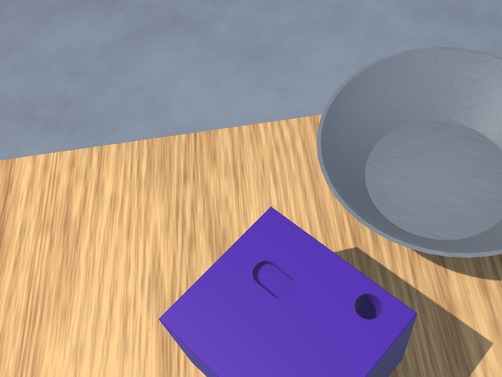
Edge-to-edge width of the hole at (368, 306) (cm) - 1.2 centimeters
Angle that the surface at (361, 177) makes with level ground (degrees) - 51°
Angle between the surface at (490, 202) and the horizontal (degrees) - 0°
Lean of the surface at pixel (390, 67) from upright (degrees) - 31°
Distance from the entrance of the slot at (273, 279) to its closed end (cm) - 0.3 centimeters
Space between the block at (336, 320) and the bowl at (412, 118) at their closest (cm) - 3.1 centimeters
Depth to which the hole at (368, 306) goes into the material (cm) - 1.5 centimeters
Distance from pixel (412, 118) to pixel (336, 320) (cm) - 17.9 centimeters
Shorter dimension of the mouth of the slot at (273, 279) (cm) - 1.2 centimeters
